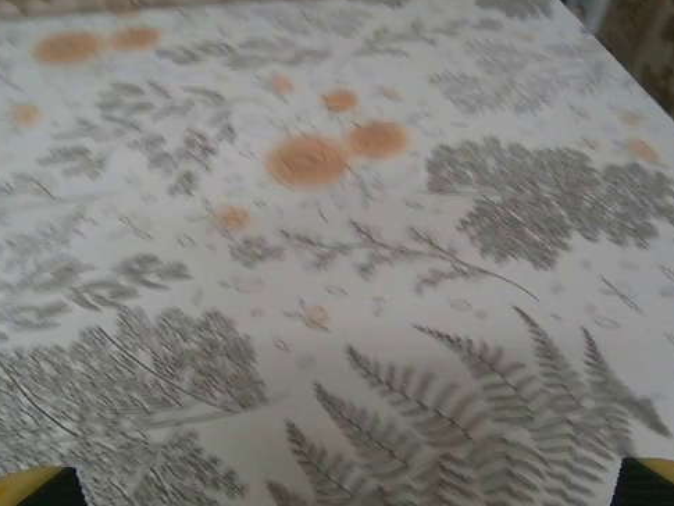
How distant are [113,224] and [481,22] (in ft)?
0.911

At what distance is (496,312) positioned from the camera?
0.220 m

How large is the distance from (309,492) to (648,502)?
11.4 cm

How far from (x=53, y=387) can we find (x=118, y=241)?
2.78 inches

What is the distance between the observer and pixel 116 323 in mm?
212

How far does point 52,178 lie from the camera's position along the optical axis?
26.4 cm

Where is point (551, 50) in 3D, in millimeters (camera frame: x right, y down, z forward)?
(139, -131, 355)

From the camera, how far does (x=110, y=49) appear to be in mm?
340

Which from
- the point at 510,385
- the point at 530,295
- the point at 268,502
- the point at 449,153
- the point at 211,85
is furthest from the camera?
the point at 211,85

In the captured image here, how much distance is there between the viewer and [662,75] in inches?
15.31

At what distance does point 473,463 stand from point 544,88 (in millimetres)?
237

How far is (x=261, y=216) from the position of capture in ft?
0.827

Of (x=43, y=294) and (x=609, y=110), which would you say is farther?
(x=609, y=110)

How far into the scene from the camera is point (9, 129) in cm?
28.7

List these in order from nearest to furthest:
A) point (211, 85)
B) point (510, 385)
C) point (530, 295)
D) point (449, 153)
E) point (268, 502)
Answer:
point (268, 502) → point (510, 385) → point (530, 295) → point (449, 153) → point (211, 85)

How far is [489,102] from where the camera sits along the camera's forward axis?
1.037 feet

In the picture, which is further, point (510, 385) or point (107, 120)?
point (107, 120)

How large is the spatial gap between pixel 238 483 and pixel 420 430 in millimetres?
64

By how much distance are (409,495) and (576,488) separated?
56mm

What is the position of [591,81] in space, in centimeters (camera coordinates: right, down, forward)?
(15.5, -10.4, 33.3)

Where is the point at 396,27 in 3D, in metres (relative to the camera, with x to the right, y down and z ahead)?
(0.040, -0.150, 0.368)

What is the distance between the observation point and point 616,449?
0.184 metres

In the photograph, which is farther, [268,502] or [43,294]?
[43,294]
